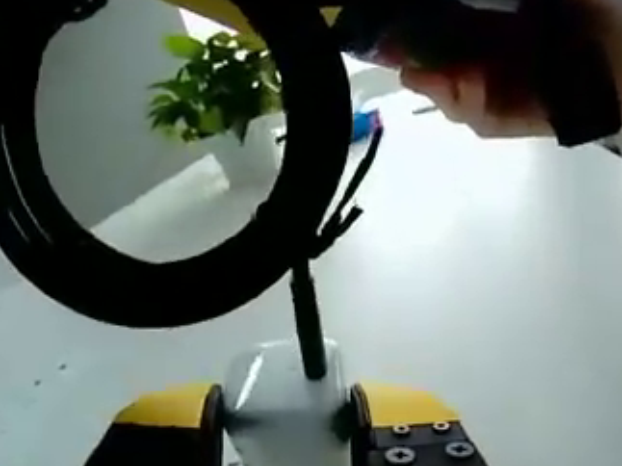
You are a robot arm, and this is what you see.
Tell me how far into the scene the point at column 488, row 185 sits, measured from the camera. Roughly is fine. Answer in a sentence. The camera is 436 mm from the point at column 488, row 185.
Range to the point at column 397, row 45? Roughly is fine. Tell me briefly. 106 mm or so.
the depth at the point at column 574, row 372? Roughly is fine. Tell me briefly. It's roughly 172 mm from the lens.
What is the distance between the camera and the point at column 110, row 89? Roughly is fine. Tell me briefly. Estimated at 2261 mm.
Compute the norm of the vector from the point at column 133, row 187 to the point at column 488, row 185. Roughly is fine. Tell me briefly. I'd say 2481 mm.
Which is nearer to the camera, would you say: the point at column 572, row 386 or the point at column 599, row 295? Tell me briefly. It's the point at column 572, row 386.
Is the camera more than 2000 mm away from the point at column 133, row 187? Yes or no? Yes
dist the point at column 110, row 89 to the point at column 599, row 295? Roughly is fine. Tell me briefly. The distance is about 2677 mm.
